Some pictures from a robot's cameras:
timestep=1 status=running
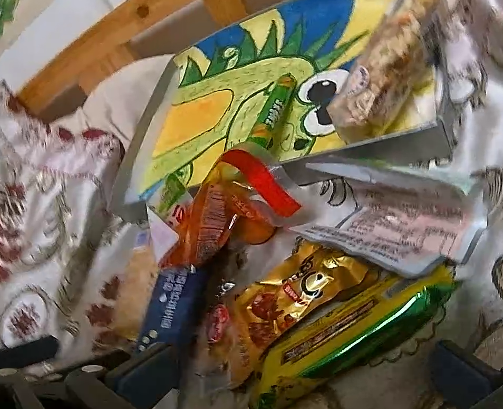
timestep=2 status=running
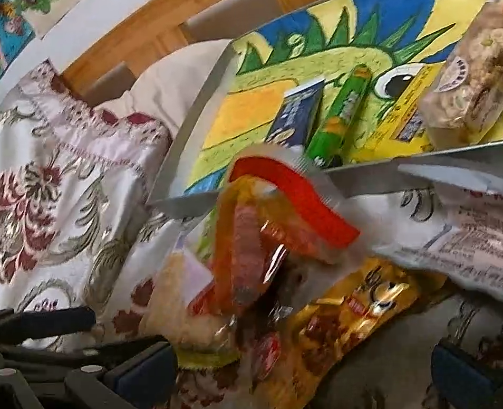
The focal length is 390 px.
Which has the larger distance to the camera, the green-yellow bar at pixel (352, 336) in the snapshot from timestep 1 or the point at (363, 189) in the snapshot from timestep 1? the point at (363, 189) in the snapshot from timestep 1
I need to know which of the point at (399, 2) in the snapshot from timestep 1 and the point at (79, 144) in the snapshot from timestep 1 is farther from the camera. the point at (79, 144) in the snapshot from timestep 1
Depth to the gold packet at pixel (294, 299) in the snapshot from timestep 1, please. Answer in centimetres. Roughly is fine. 21 cm
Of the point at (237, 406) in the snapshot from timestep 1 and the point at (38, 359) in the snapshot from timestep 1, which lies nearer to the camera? the point at (237, 406) in the snapshot from timestep 1
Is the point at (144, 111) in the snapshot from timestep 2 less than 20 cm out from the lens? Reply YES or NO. NO
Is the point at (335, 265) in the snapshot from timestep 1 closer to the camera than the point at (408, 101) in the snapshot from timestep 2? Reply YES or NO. YES
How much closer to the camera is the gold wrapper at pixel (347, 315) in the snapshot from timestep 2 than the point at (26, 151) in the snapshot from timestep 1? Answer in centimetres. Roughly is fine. 38 cm
